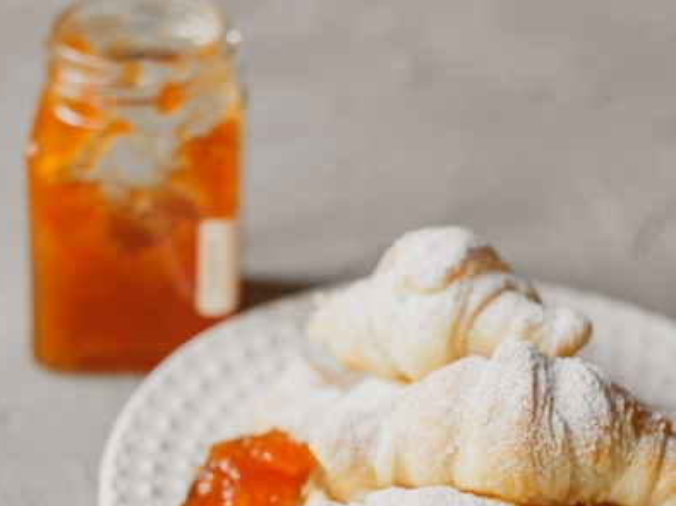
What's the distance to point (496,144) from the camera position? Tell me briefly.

It's roughly 32.9 in from the lens.

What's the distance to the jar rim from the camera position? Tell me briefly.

It's roughly 28.5 in from the lens.

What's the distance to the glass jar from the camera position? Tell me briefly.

It's roughly 27.2 in from the lens.

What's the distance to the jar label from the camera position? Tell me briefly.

It's roughly 28.0 in from the lens.

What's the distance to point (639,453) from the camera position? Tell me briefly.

It's roughly 23.0 in from the lens.

